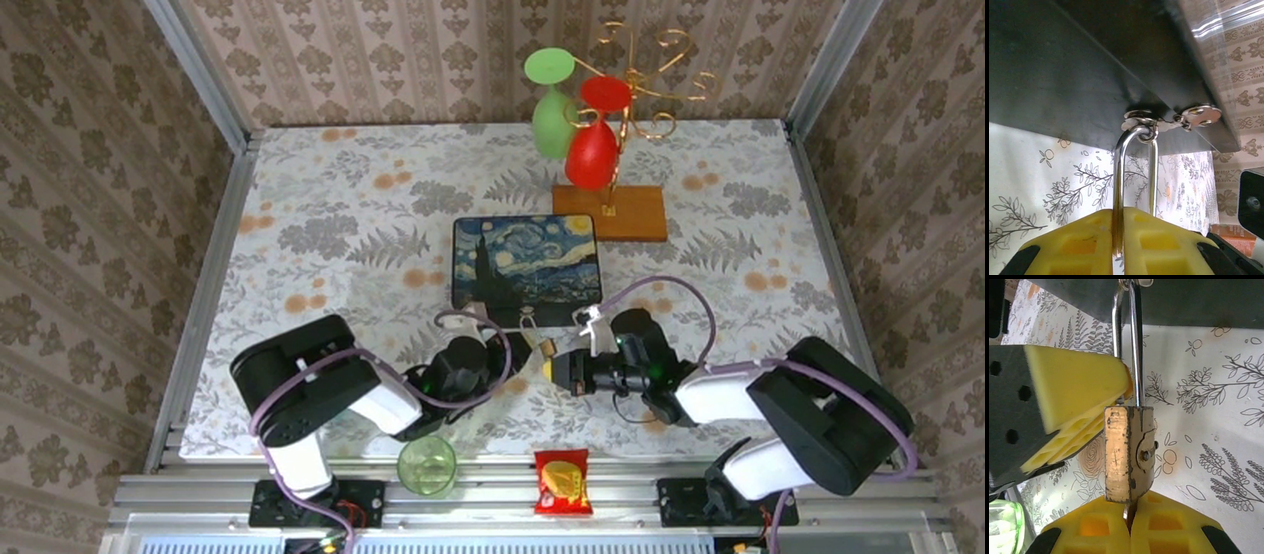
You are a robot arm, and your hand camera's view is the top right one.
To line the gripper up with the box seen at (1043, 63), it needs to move 20 millimetres to the left.
